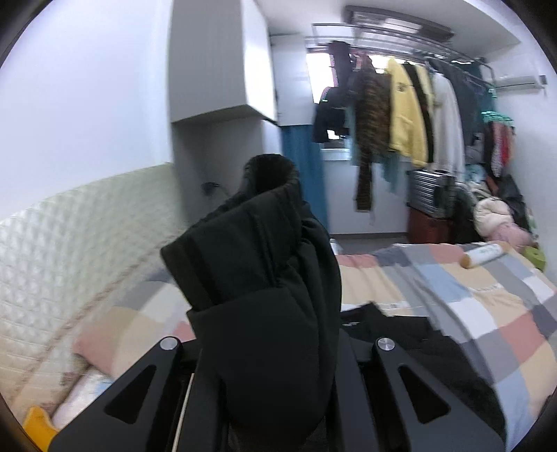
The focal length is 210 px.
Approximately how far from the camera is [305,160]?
1.960 metres

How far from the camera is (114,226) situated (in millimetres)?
588

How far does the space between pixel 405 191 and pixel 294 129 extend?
1.353 m

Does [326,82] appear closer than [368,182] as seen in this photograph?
No

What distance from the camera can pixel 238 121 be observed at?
4.010 ft

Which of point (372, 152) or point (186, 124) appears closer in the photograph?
point (186, 124)

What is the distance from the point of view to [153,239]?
79.2 cm

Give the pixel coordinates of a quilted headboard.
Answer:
[70, 250]

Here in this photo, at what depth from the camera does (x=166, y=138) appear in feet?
3.173

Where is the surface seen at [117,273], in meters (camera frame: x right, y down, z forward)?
(-0.550, 0.156, 0.580)

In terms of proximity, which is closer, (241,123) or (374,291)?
(374,291)

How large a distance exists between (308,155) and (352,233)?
3.175ft

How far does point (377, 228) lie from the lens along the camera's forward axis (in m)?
2.199

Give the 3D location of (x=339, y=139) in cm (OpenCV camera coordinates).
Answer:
(62.6, -87.6, 193.1)

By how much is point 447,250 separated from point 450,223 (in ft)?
3.465

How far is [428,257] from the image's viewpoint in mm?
751

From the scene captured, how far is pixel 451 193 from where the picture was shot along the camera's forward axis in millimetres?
1411

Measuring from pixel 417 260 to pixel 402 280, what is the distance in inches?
6.30
